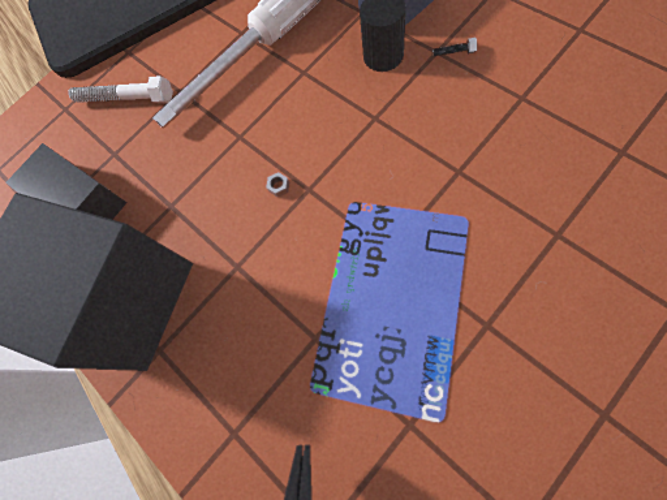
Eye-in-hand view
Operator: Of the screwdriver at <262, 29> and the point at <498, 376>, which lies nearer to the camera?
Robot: The point at <498, 376>
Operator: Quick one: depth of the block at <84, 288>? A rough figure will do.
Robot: 5 inches
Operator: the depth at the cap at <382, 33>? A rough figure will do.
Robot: 7 inches
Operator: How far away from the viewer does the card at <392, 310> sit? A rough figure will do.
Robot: 6 inches
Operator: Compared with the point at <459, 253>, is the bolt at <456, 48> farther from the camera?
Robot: Yes
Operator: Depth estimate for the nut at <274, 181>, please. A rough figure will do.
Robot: 8 inches
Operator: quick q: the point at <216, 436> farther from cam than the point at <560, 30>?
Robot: No
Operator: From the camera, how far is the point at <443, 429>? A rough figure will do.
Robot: 6 inches
